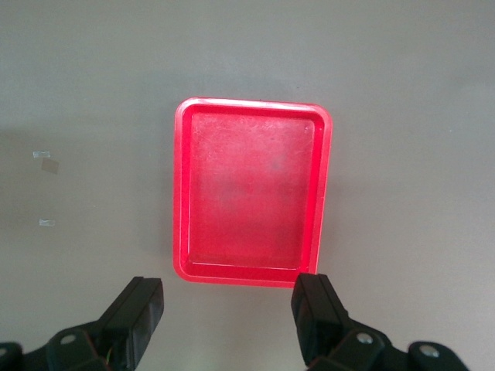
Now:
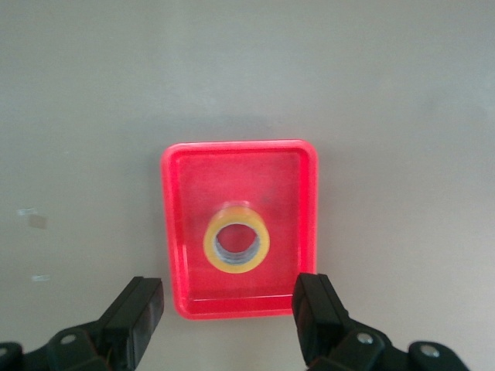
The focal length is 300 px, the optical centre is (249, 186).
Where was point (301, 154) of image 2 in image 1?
[316, 122]
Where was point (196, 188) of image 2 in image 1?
[207, 148]
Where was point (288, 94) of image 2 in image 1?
[309, 60]
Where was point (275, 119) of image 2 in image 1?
[294, 84]
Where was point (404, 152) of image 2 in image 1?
[423, 131]
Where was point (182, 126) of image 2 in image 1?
[199, 82]
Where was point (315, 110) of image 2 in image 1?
[335, 78]
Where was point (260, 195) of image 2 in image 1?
[270, 161]
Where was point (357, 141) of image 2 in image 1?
[376, 114]
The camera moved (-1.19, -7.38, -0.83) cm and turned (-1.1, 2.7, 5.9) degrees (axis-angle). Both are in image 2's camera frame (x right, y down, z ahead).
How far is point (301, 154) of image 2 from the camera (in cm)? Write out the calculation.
Match in image 1: (316, 122)
Lens distortion: small
Corrected for the turn = (316, 122) rotated by (1.1, -2.7, -5.9) degrees = (294, 111)
Shift in y = 111 - 154 = -43 px
Pixels from centre = 111 - 186 = -75 px
Depth = (focal length * move down - pixels from centre * move ahead) / shift = (300 * (-7.38) - (-75) * (-0.83)) / (-43) = (-2214 - 62.25) / (-43) = -2276.25 / (-43) = 52.9 cm
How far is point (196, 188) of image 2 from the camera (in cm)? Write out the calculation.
Match in image 1: (207, 148)
Lens distortion: small
Corrected for the turn = (207, 148) rotated by (1.1, -2.7, -5.9) degrees = (188, 147)
Shift in y = 147 - 188 = -41 px
Pixels from centre = 147 - 186 = -39 px
Depth = (focal length * move down - pixels from centre * move ahead) / shift = (300 * (-7.38) - (-39) * (-0.83)) / (-41) = (-2214 - 32.37) / (-41) = -2246.37 / (-41) = 54.8 cm
